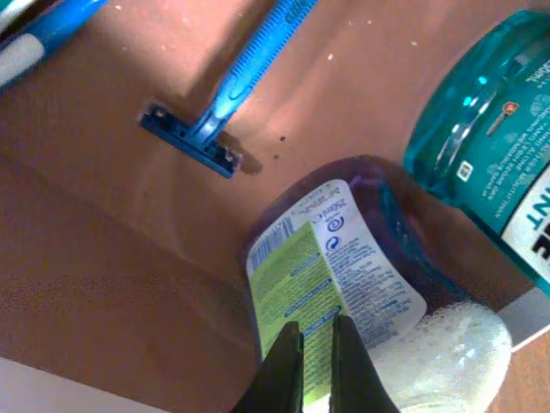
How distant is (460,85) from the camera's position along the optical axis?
0.15 metres

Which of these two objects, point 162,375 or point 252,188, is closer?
point 162,375

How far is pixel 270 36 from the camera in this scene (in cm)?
12.5

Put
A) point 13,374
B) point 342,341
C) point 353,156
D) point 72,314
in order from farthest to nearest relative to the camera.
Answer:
point 353,156 > point 72,314 > point 13,374 > point 342,341

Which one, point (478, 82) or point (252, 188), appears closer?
point (478, 82)

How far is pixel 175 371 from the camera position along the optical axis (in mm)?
143

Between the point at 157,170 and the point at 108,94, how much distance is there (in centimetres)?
3.5

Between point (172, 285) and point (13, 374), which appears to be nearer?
point (13, 374)

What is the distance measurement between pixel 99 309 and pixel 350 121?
0.12 m

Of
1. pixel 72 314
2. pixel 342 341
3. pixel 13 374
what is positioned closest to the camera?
pixel 342 341

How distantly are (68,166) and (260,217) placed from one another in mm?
83

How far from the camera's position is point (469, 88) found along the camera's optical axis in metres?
0.14

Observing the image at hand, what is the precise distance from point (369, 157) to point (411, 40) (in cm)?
5.2

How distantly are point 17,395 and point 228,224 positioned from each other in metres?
0.10

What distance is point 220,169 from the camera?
153mm

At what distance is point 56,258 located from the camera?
0.450 ft

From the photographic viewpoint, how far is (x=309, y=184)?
165 millimetres

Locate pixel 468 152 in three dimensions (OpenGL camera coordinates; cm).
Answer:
(7.0, 2.0, -12.9)

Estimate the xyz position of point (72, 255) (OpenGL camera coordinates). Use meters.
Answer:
(-0.075, -0.018, -0.143)

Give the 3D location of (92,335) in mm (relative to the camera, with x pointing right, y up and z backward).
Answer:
(-60, -43, -127)

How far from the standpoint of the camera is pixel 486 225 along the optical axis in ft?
0.39

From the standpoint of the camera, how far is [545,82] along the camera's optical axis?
0.11 metres
